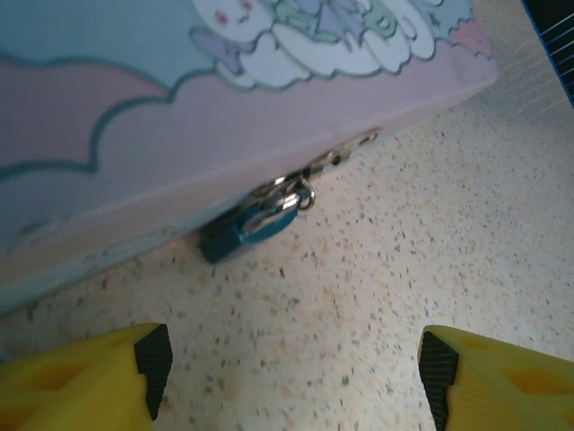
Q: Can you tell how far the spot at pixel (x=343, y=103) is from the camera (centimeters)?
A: 6.2 cm
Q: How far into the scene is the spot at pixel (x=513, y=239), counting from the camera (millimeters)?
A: 252 mm
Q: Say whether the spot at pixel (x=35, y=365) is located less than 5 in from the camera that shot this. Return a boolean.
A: true
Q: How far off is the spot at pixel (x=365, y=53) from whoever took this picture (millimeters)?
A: 71 mm
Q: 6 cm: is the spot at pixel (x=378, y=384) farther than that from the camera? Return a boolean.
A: true
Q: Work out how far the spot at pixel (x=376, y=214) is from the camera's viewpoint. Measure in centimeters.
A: 17.4 cm
